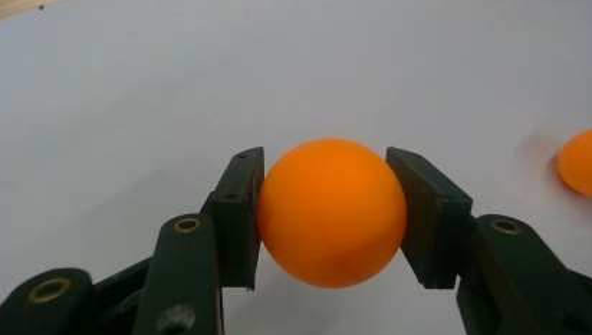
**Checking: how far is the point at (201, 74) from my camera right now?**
~183 mm.

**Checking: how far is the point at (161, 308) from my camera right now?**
~51 mm.

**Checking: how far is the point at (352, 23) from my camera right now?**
~225 mm.

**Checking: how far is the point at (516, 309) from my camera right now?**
~54 mm.

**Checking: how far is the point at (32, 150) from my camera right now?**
~148 mm.

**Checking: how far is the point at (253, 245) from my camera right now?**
~85 mm.

